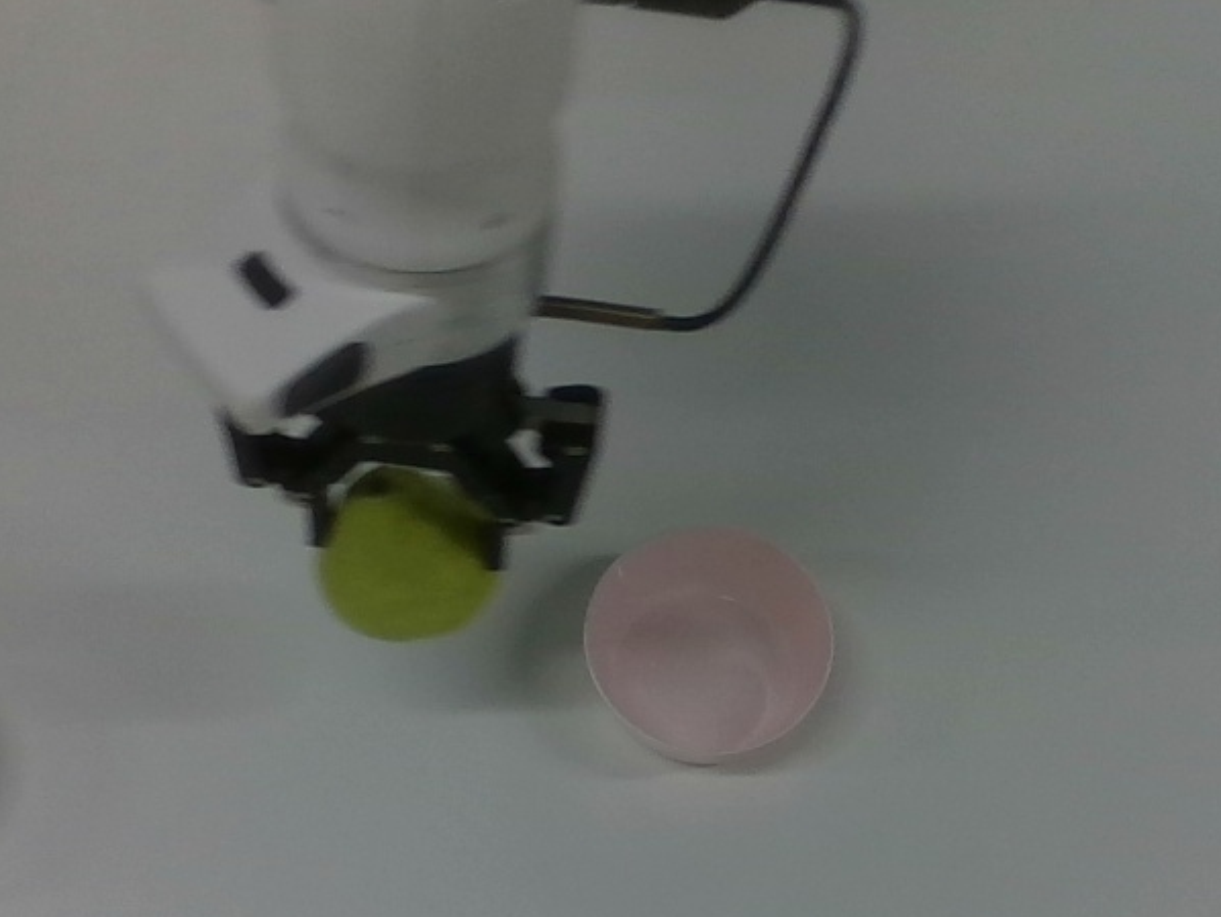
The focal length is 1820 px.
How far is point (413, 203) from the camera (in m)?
0.519
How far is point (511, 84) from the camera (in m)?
0.485
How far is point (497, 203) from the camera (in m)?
0.530
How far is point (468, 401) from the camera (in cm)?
62.0
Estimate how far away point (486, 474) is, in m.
0.687
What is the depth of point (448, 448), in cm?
66.1
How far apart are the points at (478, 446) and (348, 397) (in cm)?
7.1
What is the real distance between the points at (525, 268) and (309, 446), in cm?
17.9
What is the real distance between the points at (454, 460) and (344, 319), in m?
0.130
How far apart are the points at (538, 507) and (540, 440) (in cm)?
4.3
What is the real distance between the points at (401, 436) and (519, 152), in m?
0.140
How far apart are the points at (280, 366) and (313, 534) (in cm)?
20.3
